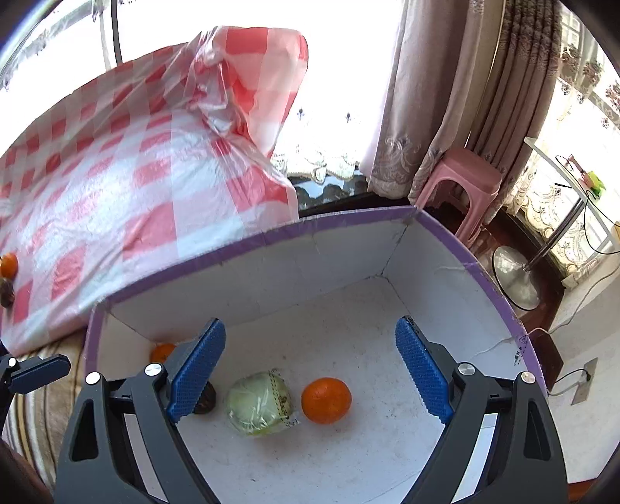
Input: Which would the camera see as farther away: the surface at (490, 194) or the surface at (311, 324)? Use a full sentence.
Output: Ranking the surface at (490, 194) and the surface at (311, 324) by depth, the farther comes out as the surface at (490, 194).
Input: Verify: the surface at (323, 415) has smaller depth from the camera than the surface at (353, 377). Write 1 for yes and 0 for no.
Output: 1
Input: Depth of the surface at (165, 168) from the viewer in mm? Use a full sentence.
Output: Seen from the camera, the surface at (165, 168) lies at a depth of 233 mm.
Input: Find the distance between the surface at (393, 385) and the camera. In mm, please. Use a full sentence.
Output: The surface at (393, 385) lies at roughly 211 mm from the camera.
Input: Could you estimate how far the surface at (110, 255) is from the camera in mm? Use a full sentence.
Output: The distance between the lens and the surface at (110, 255) is 157 mm.
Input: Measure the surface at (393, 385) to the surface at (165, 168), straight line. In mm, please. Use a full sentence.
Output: The segment joining the surface at (393, 385) and the surface at (165, 168) has a length of 353 mm.
